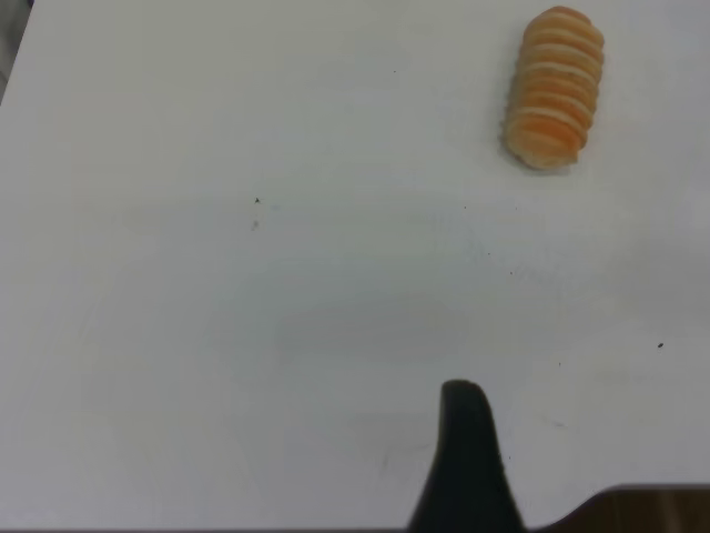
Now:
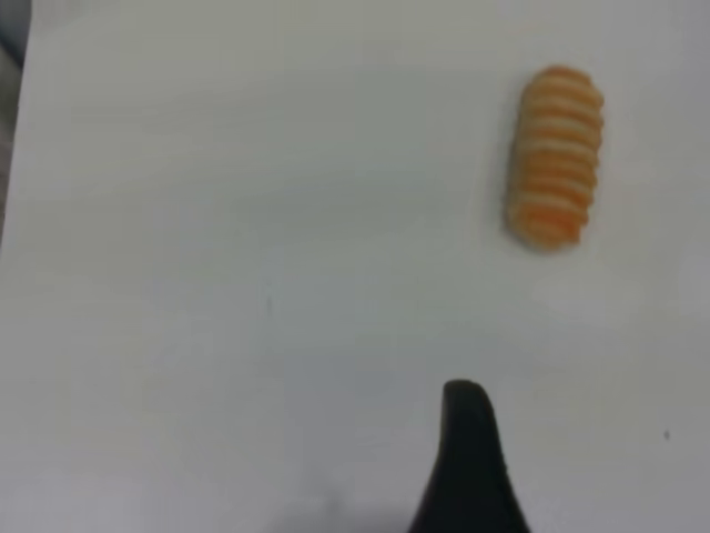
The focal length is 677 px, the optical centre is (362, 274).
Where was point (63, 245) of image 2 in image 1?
[51, 139]
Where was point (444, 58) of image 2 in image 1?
[449, 3]
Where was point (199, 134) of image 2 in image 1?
[201, 52]
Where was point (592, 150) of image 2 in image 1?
[594, 79]
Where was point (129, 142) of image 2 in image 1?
[130, 54]
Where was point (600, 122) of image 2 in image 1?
[601, 58]
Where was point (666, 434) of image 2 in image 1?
[664, 351]
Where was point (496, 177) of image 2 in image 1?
[495, 107]
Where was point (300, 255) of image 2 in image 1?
[292, 164]
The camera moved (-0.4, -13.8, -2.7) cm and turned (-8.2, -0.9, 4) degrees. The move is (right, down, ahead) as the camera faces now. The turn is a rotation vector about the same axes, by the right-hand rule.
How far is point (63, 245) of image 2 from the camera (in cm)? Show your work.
Match in image 1: (51, 139)
Lens distortion: small
With the camera's turn undone = (51, 139) rotated by (8.2, 0.9, -4) degrees = (40, 59)
Disparity in y = 59 - 245 = -186 px
Pixels from centre = 59 - 274 = -215 px
Depth = (focal length × move down - pixels from centre × move ahead) / disparity = (677 × (-13.8) - (-215) × (-2.7)) / (-186) = (-9342.6 - 580.5) / (-186) = -9923.1 / (-186) = 53.4 cm
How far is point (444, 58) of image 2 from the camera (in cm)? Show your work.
Match in image 1: (449, 3)
Lens distortion: small
With the camera's turn undone = (449, 3) rotated by (8.2, 0.9, -4) degrees = (442, -124)
Disparity in y = -124 - 58 = -182 px
Pixels from centre = -124 - 274 = -398 px
Depth = (focal length × move down - pixels from centre × move ahead) / disparity = (677 × (-13.8) - (-398) × (-2.7)) / (-182) = (-9342.6 - 1074.6) / (-182) = -10417.2 / (-182) = 57.2 cm
